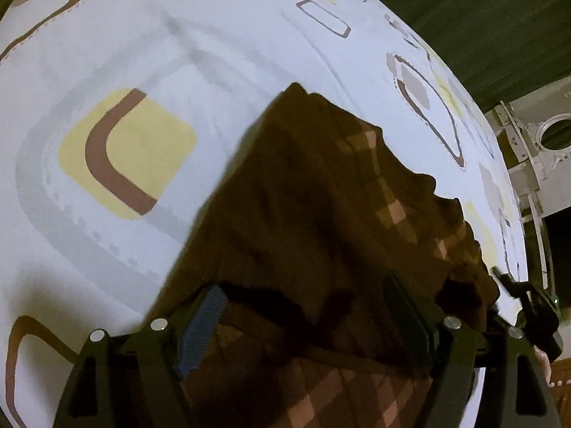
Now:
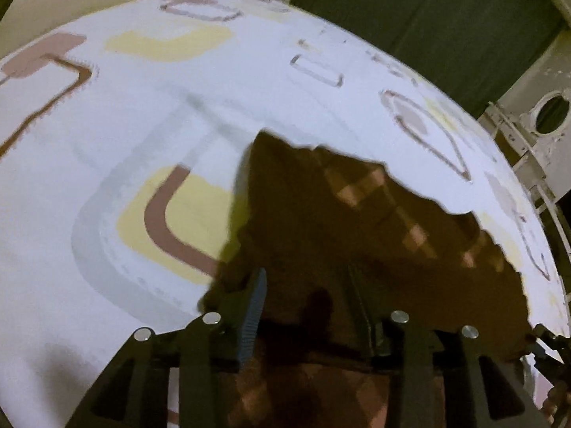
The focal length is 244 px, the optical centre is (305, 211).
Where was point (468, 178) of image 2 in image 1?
[461, 164]
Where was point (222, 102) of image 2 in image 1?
[204, 28]
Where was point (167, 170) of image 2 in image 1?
[122, 94]
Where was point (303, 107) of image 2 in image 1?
[295, 47]
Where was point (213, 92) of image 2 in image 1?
[199, 19]
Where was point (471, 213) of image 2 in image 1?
[456, 200]
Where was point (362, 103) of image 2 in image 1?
[364, 58]
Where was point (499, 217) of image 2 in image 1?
[483, 213]
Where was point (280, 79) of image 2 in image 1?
[279, 16]
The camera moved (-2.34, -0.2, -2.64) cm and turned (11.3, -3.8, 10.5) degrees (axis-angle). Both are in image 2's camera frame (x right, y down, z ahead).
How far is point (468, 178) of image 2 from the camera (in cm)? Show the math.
Match in image 1: (461, 164)
Lens distortion: too large to triangulate
Depth by eye ≈ 44.1 cm
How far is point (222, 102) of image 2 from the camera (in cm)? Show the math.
Match in image 1: (204, 28)
Lens distortion: too large to triangulate
Depth by eye ≈ 24.4 cm
